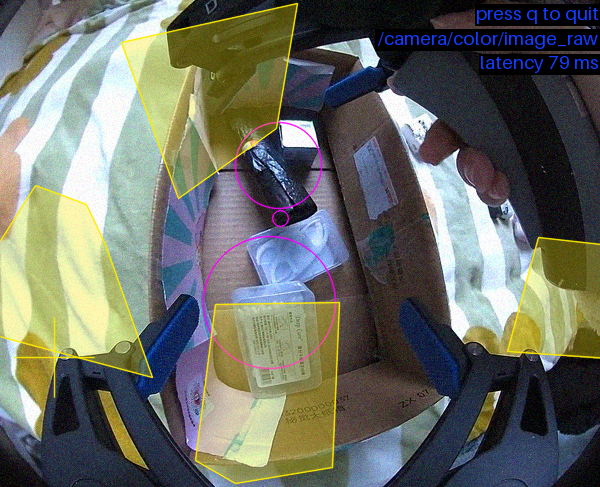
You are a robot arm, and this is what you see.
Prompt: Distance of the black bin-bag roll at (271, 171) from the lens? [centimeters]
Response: 20.8 cm.

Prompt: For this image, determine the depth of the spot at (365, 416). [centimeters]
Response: 13.0 cm.

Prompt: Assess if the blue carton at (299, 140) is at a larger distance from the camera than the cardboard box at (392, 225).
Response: Yes.

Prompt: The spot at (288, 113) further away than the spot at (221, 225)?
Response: Yes.

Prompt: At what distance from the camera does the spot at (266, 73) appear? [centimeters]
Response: 20.5 cm.

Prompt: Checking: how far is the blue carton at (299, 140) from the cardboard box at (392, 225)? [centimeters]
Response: 12.4 cm.

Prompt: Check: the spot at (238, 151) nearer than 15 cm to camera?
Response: No.

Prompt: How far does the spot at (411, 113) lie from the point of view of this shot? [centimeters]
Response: 33.1 cm.

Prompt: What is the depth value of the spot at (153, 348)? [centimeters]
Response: 6.6 cm.

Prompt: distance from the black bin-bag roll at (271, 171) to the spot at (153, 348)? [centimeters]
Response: 17.6 cm.

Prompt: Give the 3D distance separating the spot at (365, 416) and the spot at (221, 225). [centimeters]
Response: 20.3 cm.

